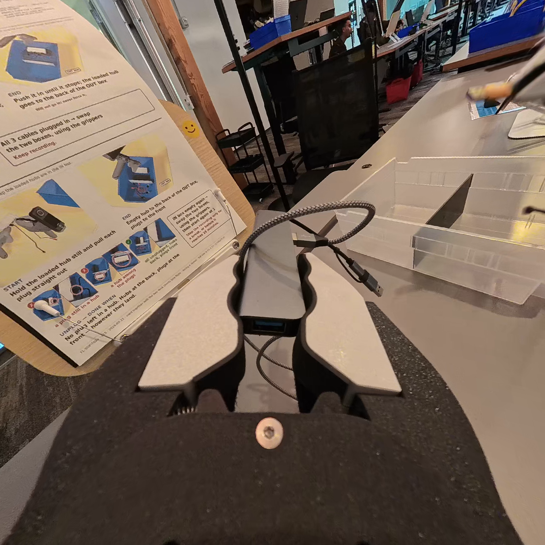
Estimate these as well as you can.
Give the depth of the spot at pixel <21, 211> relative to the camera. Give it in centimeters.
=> 23.8 cm
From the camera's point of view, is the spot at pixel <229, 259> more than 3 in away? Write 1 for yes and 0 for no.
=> 1
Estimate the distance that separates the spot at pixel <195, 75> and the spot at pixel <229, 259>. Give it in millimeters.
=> 3125 mm
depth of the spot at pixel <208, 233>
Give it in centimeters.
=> 34.7 cm
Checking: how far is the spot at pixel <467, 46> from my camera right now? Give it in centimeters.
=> 144.8 cm
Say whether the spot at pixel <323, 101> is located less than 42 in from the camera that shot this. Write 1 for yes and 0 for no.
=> 0
